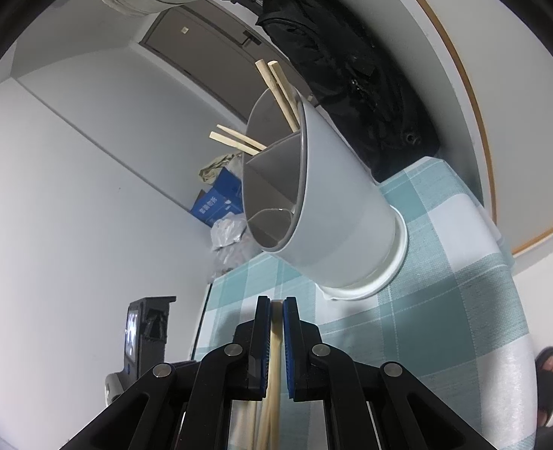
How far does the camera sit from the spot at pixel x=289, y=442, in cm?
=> roughly 14.6cm
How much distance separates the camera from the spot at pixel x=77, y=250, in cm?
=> roughly 81.4cm
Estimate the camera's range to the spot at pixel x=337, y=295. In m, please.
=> roughly 0.214m
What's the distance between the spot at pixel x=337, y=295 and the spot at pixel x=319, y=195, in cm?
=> roughly 11.9cm
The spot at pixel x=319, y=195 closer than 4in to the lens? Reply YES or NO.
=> NO
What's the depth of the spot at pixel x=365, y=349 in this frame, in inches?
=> roughly 6.6in
